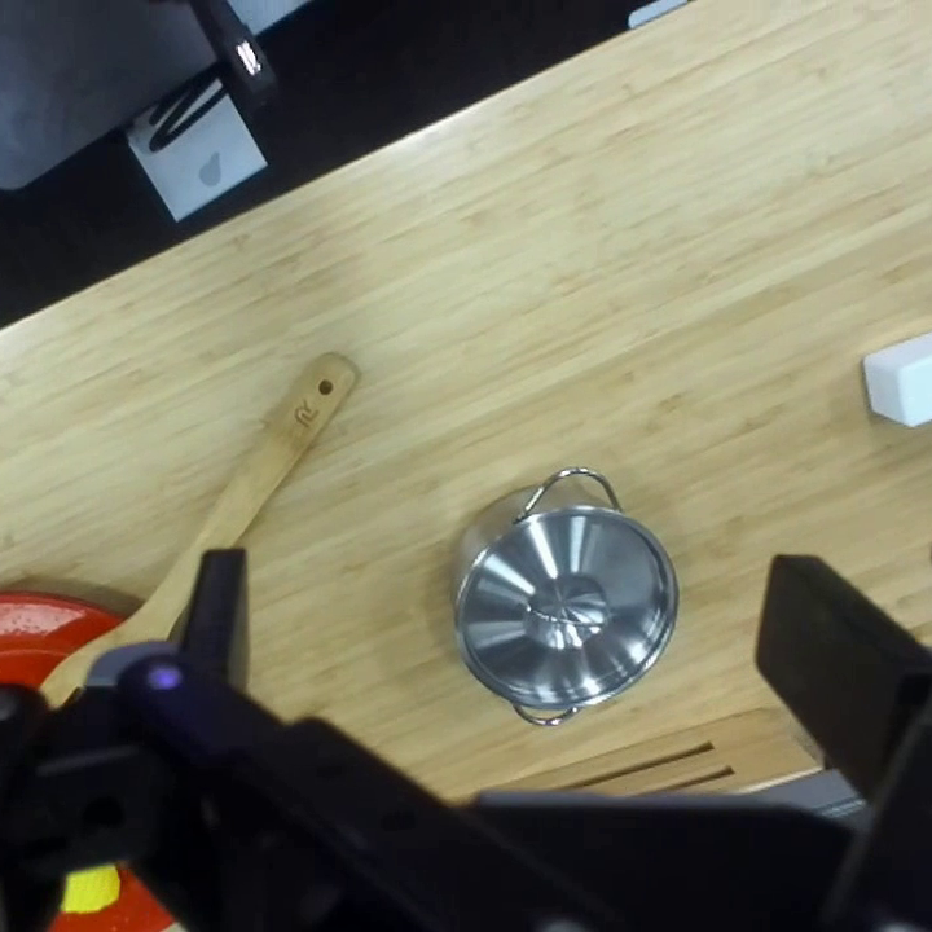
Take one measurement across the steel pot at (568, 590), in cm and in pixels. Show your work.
Real size ~ 12.0 cm
Edges: (471, 670), (642, 525)
Size in the image = sqrt((642 - 471)**2 + (670 - 525)**2) = 224 px
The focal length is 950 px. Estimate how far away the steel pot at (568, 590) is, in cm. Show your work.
Distance = focal length * real size / size in the image = 950 * 12.0 / 224 = 50.9 cm
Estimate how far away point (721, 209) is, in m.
0.505
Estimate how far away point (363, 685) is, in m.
0.580
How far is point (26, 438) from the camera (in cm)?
51.8
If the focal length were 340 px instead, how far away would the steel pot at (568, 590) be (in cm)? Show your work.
Distance = focal length * real size / size in the image = 340 * 12.0 / 224 = 18.2 cm
